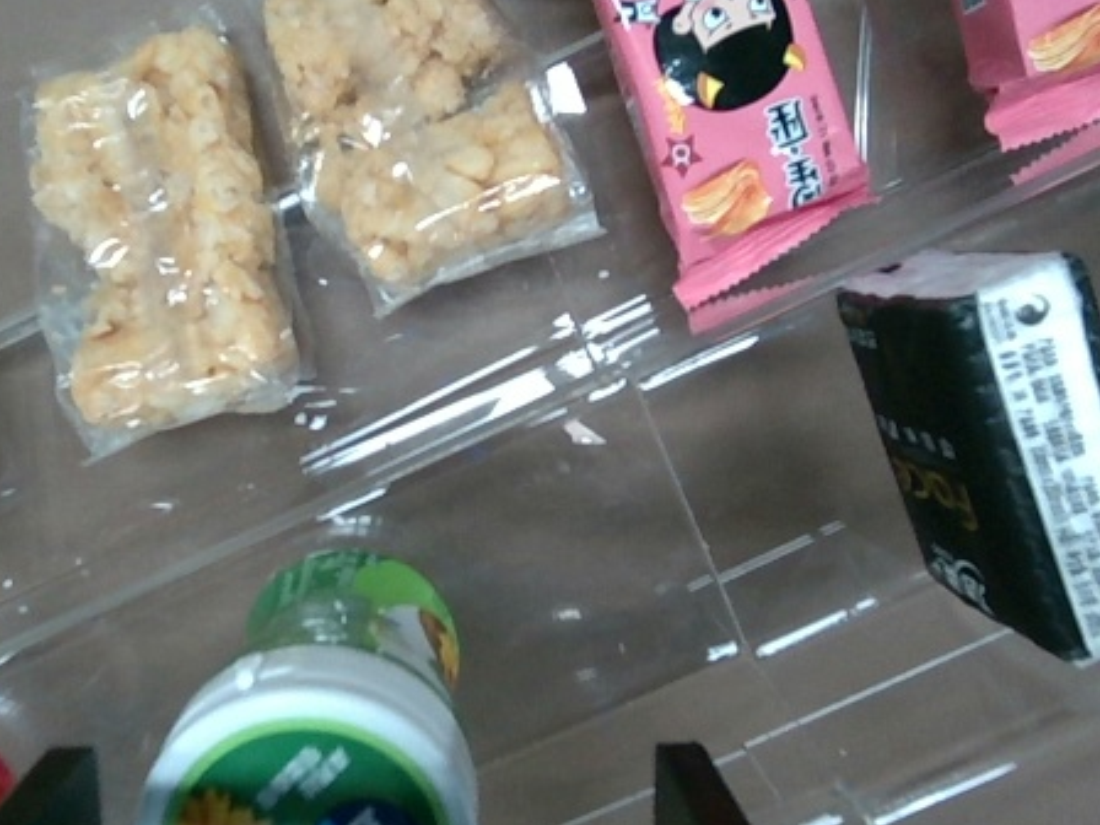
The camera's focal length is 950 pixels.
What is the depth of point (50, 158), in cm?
27.4
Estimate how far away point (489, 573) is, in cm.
31.6
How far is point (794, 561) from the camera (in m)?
0.315
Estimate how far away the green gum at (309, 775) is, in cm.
15.1
